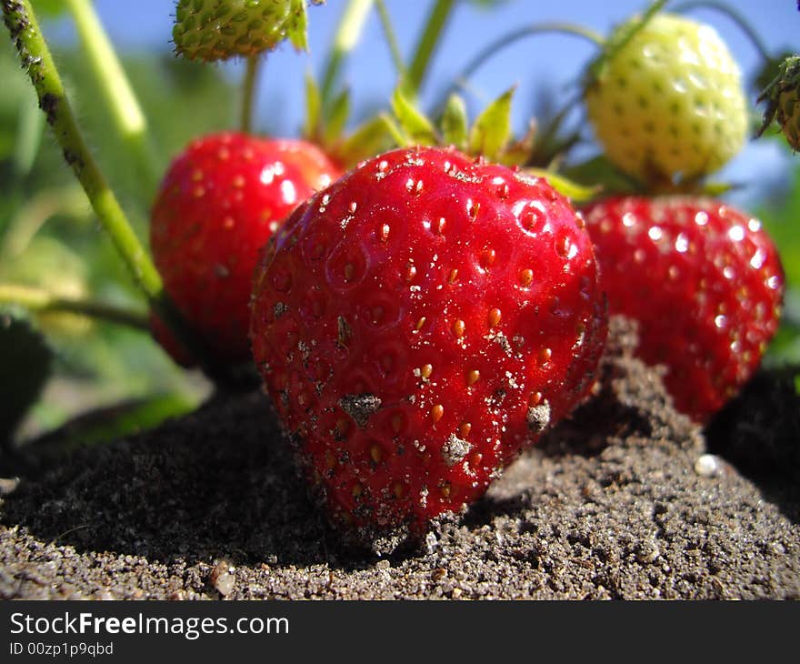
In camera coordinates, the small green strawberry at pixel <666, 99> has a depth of 5.5in.
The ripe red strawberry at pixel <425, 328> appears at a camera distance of 4.4in.
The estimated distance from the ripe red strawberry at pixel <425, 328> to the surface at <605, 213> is 1.6in.
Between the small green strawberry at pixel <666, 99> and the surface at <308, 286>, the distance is 2.1in.
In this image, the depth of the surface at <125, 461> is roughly 4.7in.
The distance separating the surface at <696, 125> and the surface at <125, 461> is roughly 3.0in.
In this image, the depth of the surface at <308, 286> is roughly 4.5in.
